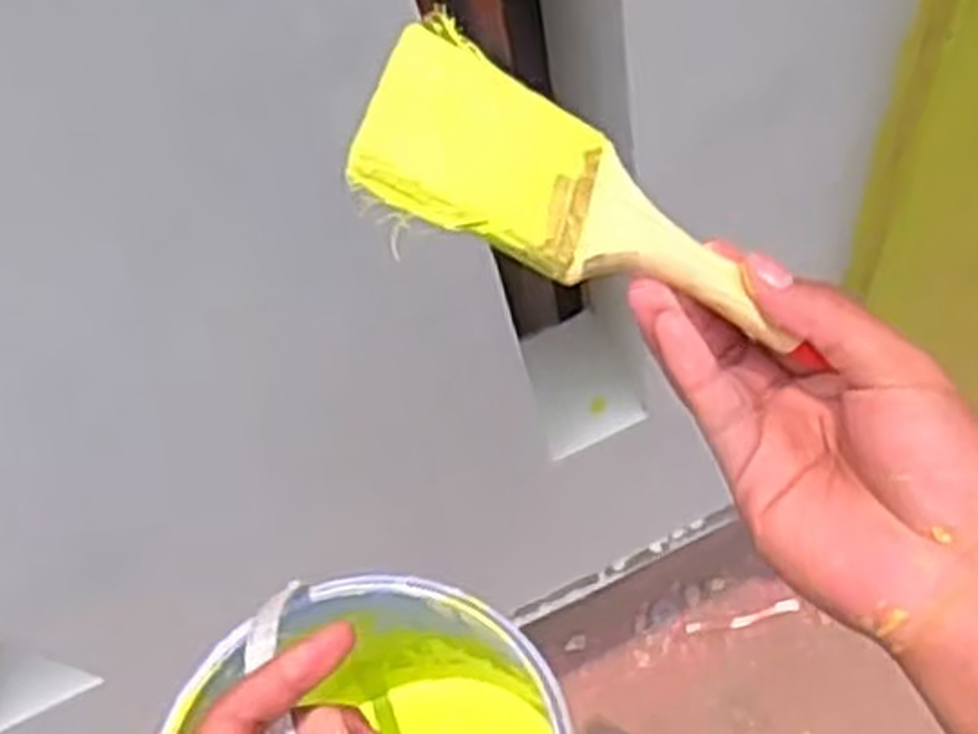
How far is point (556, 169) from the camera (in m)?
0.38
